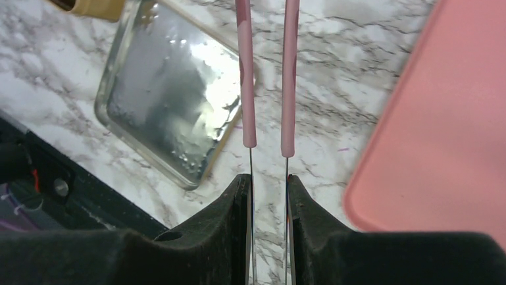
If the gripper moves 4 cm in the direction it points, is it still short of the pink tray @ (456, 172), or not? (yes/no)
yes
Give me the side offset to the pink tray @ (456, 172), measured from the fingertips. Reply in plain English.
The horizontal offset in the image from the tool tip to the pink tray @ (456, 172) is 174 mm to the right.
